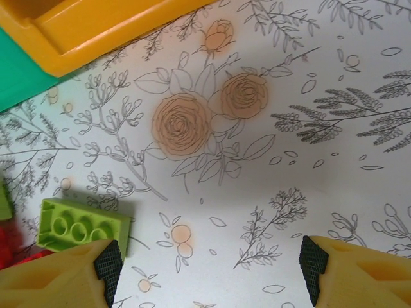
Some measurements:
**Question:** Distance between end-effector fingertips and the green brick at (x=83, y=225)? A rough figure will do. Use a full sentence.
**Answer:** From the end effector fingertips to the green brick at (x=83, y=225) it is 101 millimetres.

